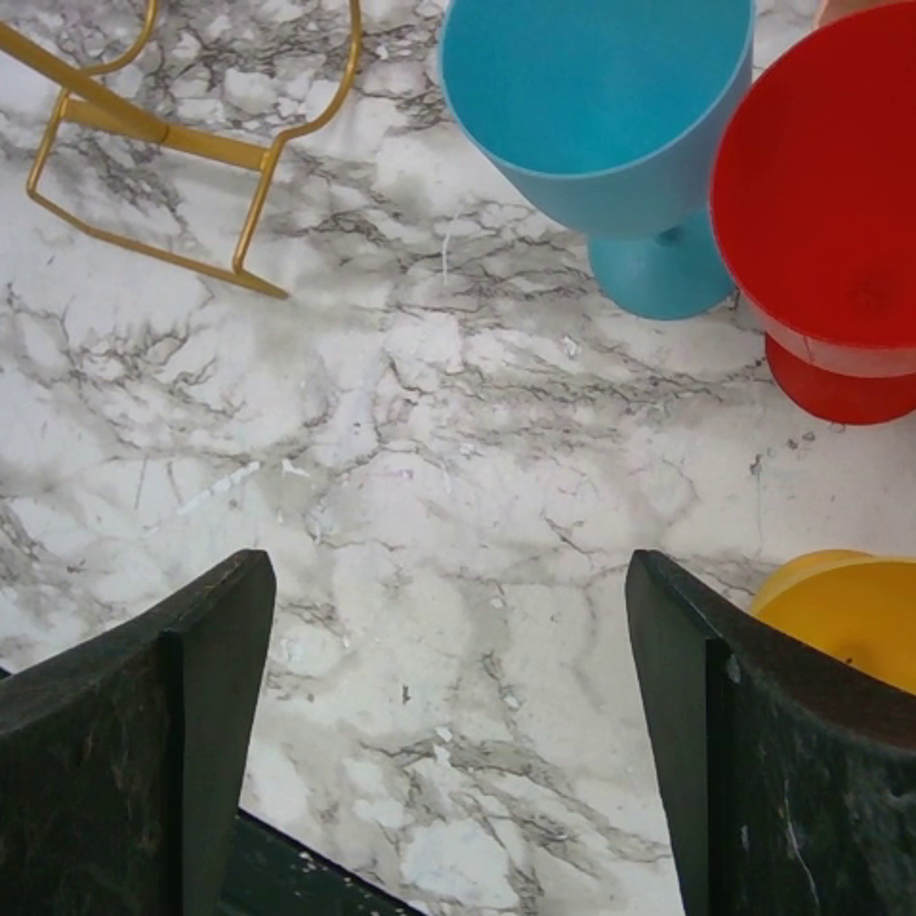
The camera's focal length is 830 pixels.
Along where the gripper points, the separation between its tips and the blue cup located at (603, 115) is 7.6 inches.
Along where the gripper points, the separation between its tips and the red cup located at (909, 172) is 4.8 inches.
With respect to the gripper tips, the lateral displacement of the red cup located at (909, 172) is 4.8 inches right.
